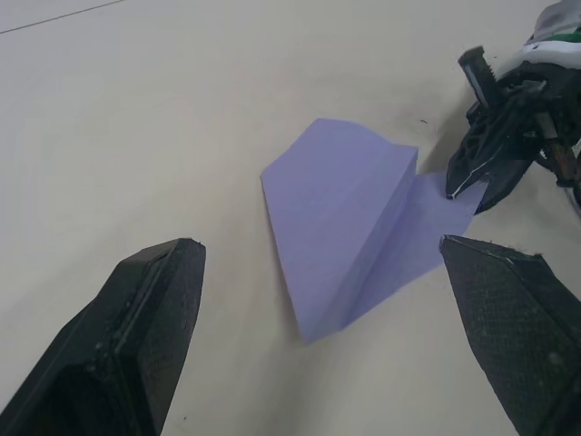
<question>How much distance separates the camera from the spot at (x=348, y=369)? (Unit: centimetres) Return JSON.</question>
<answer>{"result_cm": 17.0}</answer>
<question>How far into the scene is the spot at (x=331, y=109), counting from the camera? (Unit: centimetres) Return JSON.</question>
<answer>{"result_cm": 26.7}</answer>
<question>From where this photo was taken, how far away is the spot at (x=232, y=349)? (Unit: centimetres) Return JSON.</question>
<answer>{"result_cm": 16.6}</answer>
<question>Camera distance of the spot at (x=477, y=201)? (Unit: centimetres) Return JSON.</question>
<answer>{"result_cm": 21.0}</answer>
